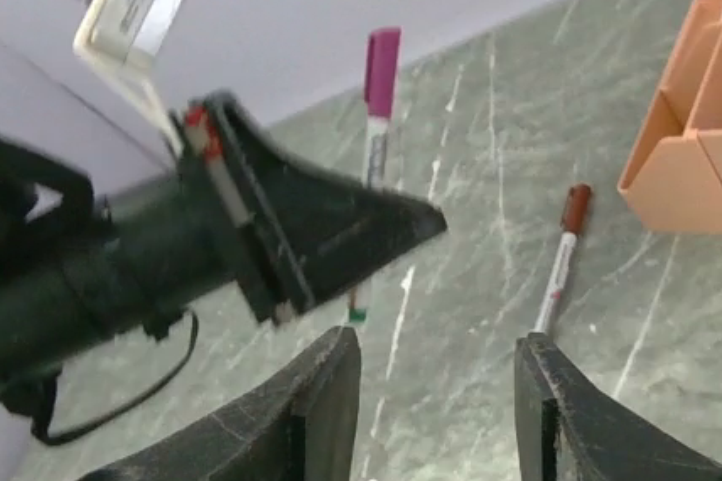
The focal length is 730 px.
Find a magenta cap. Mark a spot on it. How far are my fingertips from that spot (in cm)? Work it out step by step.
Where the fingertips would meet: at (436, 350), depth ≈ 14.9 cm
Magenta cap: at (380, 71), depth ≈ 33.3 cm
Forward = object depth − fingertip depth = 33.3 − 14.9 = 18.4 cm
Right of the fingertips ≈ -3.3 cm
Down from the fingertips ≈ -10.4 cm
Distance = √(forward² + right² + down²) = √(18.4² + (-3.3)² + (-10.4)²) = 21.4 cm
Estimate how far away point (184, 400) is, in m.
0.66
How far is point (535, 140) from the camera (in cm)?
58.6
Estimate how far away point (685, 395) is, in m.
0.39
